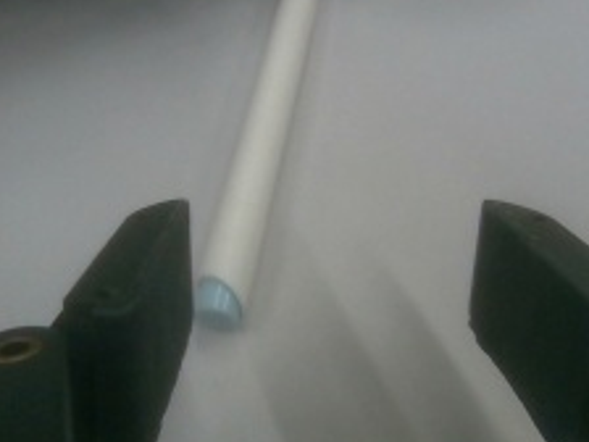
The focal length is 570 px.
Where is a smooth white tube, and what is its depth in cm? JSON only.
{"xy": [264, 138], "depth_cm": 15.4}
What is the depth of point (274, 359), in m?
0.13
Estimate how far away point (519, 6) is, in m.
0.19
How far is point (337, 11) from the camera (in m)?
0.20
